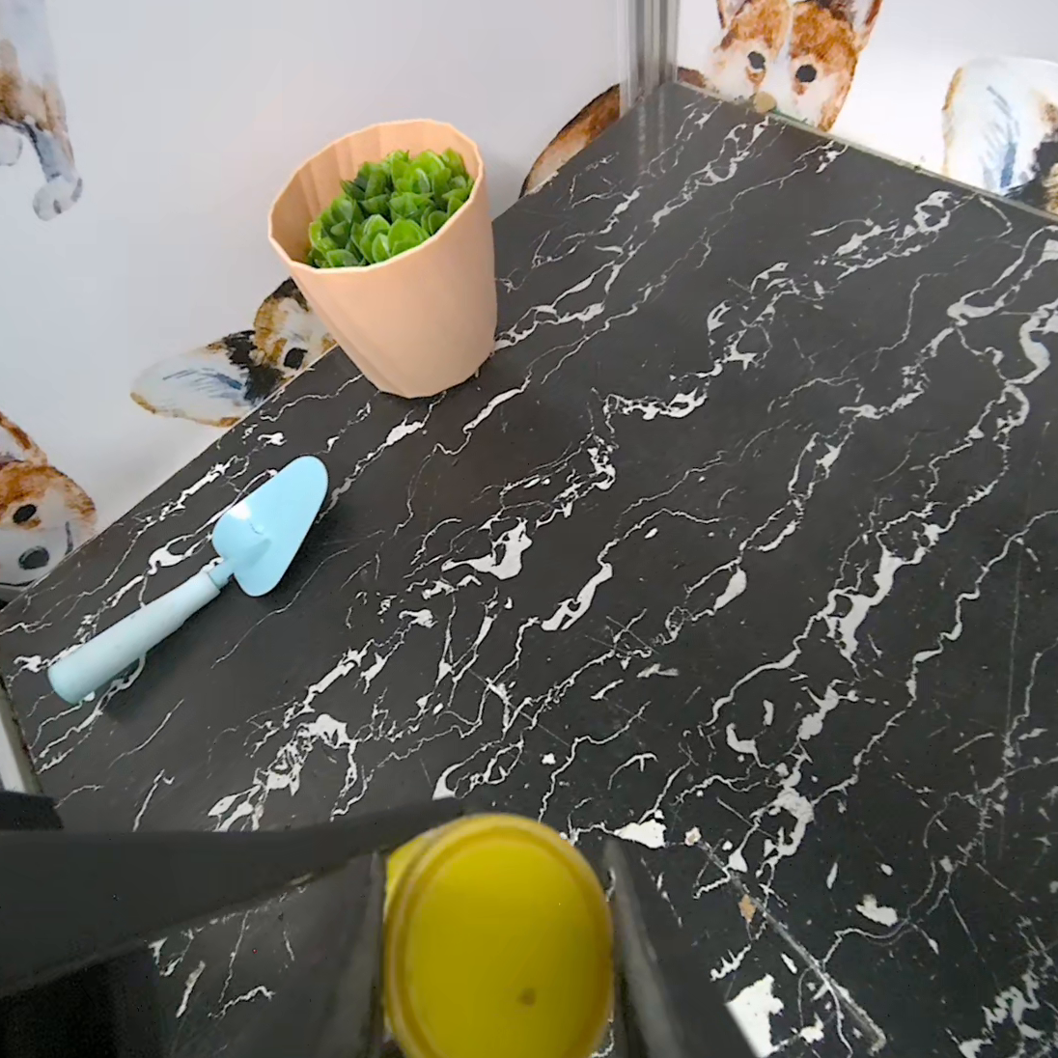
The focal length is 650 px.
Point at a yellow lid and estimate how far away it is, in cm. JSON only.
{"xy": [494, 928], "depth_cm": 8.5}
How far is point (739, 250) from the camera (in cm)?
46.0
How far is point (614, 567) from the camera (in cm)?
36.8
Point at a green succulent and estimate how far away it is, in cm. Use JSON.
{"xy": [404, 195], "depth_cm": 35.5}
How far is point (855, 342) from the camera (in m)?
0.406
